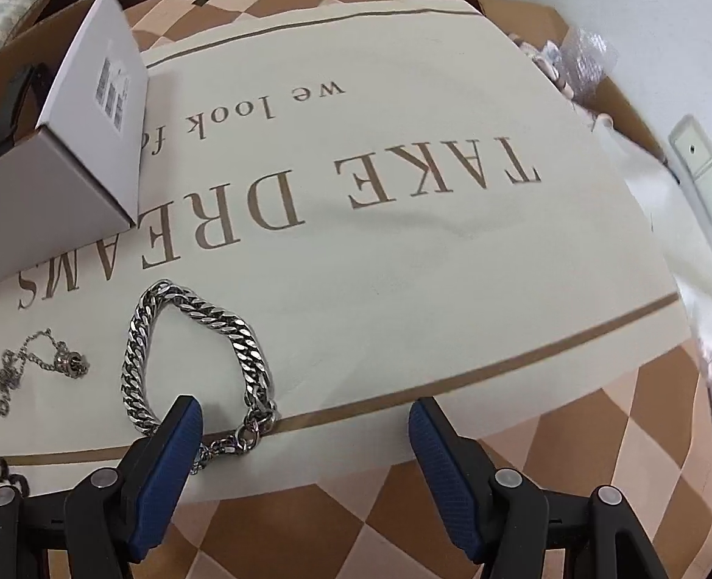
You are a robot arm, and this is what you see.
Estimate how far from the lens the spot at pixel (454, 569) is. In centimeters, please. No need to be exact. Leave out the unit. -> 11
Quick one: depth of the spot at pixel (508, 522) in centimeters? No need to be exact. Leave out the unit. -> 6
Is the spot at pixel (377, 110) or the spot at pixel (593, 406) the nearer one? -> spot at pixel (593, 406)
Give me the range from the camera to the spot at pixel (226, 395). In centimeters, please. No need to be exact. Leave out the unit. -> 12
